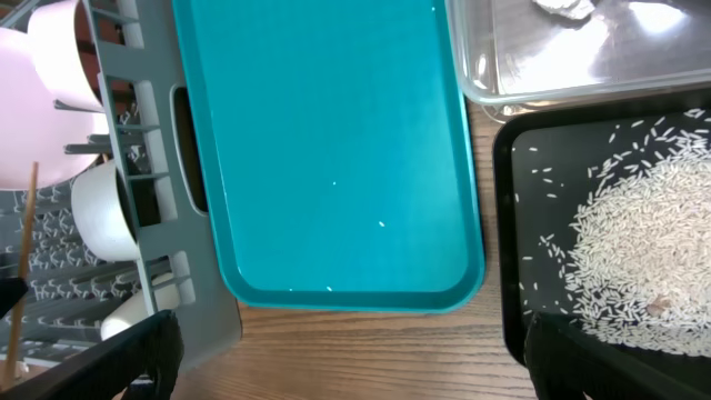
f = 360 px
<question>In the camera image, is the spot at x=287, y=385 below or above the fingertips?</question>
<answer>below</answer>
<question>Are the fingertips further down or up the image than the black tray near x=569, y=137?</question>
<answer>down</answer>
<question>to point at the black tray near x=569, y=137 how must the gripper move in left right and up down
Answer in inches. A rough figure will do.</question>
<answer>6 inches right / 0 inches up</answer>
